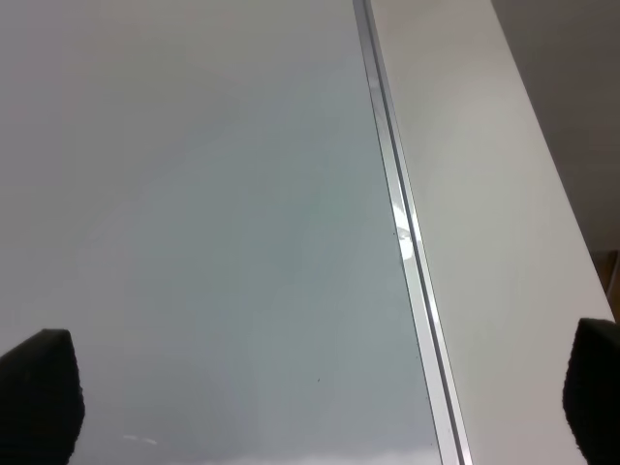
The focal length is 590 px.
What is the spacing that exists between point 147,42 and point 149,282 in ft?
0.99

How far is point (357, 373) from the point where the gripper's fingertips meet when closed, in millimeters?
294

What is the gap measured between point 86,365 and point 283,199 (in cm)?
20.0

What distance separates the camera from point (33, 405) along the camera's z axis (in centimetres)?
10.0

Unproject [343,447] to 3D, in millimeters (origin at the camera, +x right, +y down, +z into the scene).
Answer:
(20, 135, 375)

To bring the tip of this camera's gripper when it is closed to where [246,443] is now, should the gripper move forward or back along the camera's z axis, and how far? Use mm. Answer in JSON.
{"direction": "forward", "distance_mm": 252}

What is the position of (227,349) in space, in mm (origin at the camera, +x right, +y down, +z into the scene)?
(-59, 81, 410)

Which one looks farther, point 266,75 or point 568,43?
point 568,43

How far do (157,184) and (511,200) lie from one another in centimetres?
30.5

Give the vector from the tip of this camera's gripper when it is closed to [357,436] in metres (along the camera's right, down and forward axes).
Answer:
(0.027, 0.100, 0.259)

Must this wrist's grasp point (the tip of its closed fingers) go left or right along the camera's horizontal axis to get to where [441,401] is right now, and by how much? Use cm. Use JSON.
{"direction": "right", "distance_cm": 8.4}

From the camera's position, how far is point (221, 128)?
548 mm

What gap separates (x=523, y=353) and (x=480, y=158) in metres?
0.20

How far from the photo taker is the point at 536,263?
1.552 feet

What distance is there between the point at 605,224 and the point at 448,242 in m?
0.99

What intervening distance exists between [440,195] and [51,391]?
44.1cm

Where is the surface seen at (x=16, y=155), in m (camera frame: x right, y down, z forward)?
(-0.251, -0.066, 0.508)

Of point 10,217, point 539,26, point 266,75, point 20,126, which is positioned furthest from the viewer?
point 539,26

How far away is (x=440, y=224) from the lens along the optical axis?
49.3cm

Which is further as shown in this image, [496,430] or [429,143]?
[429,143]

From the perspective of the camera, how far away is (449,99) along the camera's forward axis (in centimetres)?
59.8

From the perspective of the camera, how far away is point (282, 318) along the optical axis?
428mm

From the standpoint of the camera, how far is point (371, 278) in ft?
1.49

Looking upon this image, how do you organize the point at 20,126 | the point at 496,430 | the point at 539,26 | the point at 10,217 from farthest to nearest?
the point at 539,26
the point at 20,126
the point at 10,217
the point at 496,430

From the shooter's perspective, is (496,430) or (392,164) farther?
(392,164)

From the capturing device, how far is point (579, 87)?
100.8 centimetres

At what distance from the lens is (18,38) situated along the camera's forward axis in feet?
2.00
